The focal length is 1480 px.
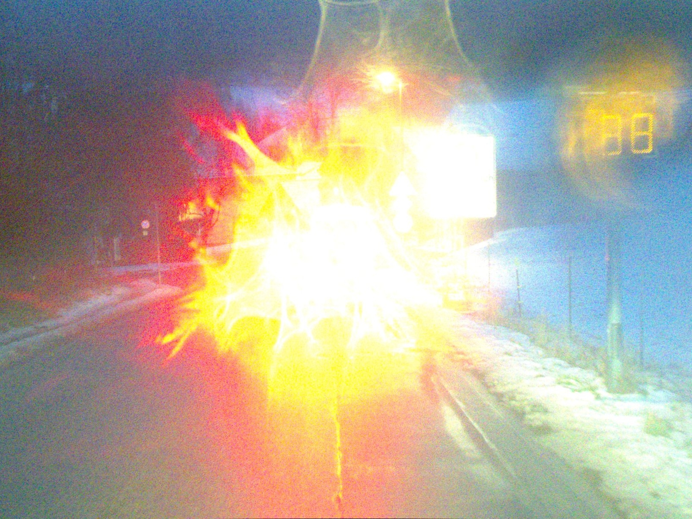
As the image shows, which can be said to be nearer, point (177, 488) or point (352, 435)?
point (177, 488)

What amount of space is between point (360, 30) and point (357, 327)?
6.22 meters

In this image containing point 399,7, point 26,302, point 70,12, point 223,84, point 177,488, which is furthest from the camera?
point 223,84

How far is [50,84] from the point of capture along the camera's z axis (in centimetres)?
4948

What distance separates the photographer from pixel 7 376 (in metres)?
18.8

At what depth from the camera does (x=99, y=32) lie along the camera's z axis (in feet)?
162

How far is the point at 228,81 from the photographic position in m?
78.7

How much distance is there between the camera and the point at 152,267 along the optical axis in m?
79.8

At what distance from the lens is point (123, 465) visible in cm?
1028

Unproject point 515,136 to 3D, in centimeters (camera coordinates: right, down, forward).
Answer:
(328, -238, 2868)

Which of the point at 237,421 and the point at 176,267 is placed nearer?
the point at 237,421

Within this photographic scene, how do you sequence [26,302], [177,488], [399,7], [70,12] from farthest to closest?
[70,12]
[26,302]
[399,7]
[177,488]

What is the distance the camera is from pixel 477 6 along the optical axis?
28.5 m

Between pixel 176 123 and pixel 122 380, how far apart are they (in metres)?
34.6

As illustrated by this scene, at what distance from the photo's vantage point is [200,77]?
7980cm

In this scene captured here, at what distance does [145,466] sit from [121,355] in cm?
1100

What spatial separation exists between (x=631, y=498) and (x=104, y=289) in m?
37.5

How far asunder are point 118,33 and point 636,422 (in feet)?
129

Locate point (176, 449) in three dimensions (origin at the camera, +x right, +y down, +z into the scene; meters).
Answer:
(-1.24, 1.38, 10.83)

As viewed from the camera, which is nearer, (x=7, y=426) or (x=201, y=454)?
(x=201, y=454)

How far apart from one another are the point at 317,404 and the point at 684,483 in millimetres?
5403

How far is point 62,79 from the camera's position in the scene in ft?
157

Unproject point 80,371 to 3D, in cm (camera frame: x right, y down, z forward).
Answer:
(-326, 137, 1821)
